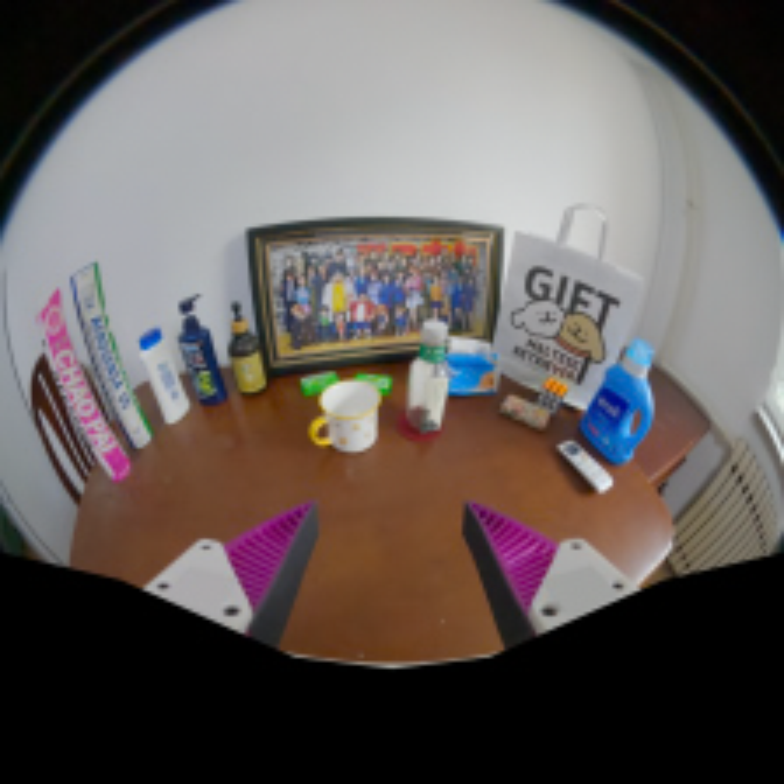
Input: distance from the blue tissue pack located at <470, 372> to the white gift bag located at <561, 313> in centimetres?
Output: ~23.9 cm.
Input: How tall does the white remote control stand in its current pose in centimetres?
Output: ~2.1 cm.
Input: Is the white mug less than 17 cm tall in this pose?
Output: Yes.
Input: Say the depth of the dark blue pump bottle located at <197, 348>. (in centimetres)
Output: ~49.7 cm.
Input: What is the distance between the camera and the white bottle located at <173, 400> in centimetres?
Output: ~51.2 cm.
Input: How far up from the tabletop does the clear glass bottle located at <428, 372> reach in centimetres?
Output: ~19.9 cm.
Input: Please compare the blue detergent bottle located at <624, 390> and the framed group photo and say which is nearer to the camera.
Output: The blue detergent bottle.
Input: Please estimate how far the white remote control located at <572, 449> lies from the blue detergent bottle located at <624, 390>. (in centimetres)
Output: ~15.4 cm.
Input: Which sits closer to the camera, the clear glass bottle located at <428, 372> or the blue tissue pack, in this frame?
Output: The clear glass bottle.
